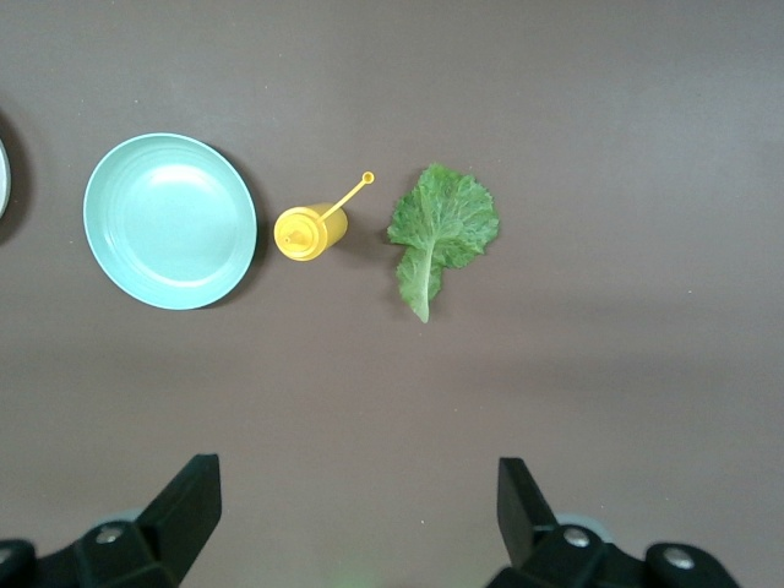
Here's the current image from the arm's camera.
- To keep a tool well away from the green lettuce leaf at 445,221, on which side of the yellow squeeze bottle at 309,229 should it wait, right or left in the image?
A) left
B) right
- A
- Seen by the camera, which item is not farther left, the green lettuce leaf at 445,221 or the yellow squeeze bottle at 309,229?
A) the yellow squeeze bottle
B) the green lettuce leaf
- B
